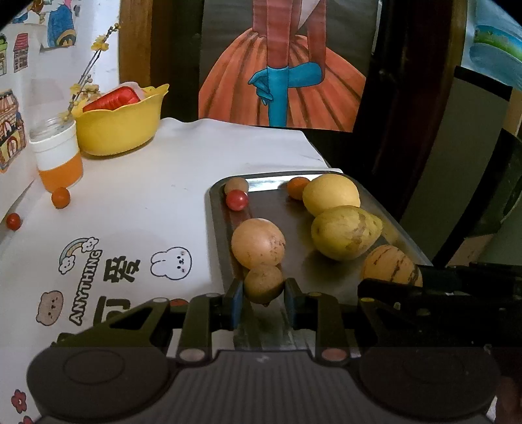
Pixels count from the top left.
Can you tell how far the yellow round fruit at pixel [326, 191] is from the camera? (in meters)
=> 0.238 m.
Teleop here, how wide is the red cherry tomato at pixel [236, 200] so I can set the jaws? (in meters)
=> 0.025 m.
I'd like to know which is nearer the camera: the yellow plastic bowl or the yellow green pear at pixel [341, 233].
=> The yellow green pear.
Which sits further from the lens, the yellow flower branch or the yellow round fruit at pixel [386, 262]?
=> The yellow flower branch.
